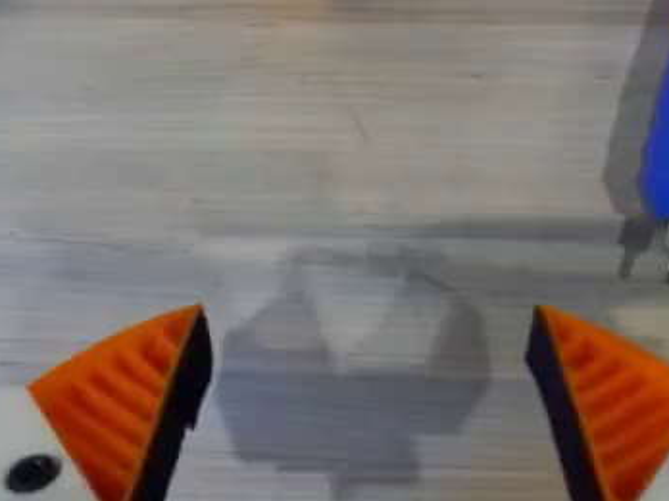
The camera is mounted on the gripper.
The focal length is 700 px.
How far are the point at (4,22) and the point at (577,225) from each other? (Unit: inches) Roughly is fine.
My estimate is 10in.
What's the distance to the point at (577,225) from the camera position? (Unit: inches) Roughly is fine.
Maybe 11in.
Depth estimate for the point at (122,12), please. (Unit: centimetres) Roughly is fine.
Close to 30cm.
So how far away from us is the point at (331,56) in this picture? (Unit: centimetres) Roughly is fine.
Its depth is about 30cm.
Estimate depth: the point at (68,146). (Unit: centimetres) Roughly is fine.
Roughly 30cm.
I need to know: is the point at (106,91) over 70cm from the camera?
No.
